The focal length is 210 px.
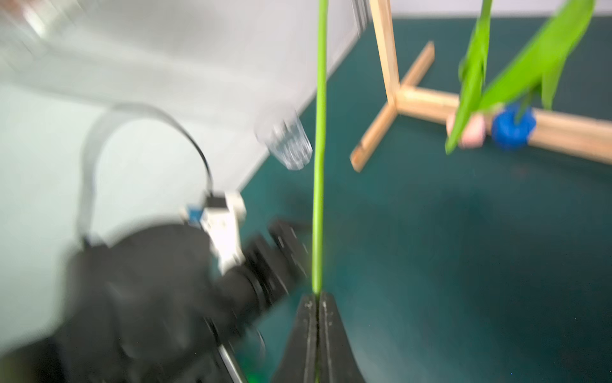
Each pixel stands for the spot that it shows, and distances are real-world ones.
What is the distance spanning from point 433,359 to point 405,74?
0.444 meters

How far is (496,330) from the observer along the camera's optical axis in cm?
22.1

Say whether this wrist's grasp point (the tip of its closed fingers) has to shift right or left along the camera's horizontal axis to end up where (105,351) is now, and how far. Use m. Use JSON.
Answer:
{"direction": "left", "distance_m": 0.109}

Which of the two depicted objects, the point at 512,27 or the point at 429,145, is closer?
the point at 429,145

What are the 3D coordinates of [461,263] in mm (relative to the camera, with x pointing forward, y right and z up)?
(259, 182, -86)

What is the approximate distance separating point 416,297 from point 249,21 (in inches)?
19.79

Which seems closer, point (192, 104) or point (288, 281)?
point (288, 281)

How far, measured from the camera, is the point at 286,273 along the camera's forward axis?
20.7 centimetres

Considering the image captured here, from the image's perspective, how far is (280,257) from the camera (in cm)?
21.3

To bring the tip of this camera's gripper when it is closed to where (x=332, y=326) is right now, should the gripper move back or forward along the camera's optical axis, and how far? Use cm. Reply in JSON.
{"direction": "back", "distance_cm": 2.7}

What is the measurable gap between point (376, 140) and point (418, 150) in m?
0.070

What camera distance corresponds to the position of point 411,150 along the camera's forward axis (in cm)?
35.5

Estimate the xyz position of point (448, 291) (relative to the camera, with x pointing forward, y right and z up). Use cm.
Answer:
(25.1, 16.1, -11.4)

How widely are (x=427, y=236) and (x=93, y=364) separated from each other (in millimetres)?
321

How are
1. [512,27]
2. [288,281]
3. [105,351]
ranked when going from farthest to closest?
[512,27] → [288,281] → [105,351]

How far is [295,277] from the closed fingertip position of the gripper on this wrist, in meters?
0.126

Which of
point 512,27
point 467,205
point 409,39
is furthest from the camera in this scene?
point 409,39

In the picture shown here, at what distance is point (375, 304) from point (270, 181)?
28.4cm

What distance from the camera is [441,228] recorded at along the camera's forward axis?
0.285m

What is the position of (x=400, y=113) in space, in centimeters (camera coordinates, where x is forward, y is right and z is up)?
(39.6, 16.6, 12.7)

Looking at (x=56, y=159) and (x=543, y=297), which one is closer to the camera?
(x=543, y=297)

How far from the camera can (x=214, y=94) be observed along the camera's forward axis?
0.417 m

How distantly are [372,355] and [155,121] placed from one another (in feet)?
1.525

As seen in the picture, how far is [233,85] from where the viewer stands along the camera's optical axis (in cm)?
43.4

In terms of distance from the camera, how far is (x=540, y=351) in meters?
0.204

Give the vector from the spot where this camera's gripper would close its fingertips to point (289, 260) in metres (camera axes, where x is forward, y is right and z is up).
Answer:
(0.119, -0.022, -0.017)

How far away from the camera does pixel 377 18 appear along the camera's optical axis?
283 millimetres
